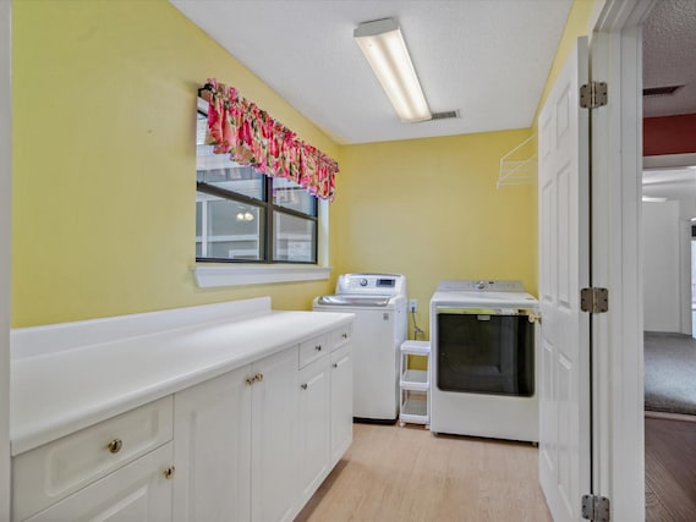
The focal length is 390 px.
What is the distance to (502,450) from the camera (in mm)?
2534

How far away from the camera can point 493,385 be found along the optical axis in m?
2.64

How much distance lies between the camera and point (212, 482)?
1.18 m

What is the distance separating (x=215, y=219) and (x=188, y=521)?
5.32 ft

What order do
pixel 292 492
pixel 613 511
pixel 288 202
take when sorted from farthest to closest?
pixel 288 202 → pixel 292 492 → pixel 613 511

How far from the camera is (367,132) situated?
3580 millimetres

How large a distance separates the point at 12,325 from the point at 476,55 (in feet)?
8.25

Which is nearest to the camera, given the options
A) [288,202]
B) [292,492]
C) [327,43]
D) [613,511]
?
[613,511]

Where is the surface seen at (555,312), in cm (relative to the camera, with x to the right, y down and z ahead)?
(93, 23, 172)

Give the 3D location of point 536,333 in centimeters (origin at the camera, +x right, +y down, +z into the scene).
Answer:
(123, 47, 252)

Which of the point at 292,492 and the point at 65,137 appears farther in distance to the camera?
the point at 292,492

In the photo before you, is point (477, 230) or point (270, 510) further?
point (477, 230)

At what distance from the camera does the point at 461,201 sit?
3.60 m

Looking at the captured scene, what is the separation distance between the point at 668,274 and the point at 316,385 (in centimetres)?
677

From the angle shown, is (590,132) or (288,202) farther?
(288,202)

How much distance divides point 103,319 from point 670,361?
566cm

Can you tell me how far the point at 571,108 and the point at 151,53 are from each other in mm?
1775

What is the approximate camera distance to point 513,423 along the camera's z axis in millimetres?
2607

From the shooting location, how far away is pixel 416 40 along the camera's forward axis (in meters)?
2.13

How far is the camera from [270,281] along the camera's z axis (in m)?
2.62

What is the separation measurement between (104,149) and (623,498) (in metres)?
2.30

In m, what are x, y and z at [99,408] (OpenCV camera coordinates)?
(-0.52, 0.31, 0.82)

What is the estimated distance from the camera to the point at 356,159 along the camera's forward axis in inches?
154
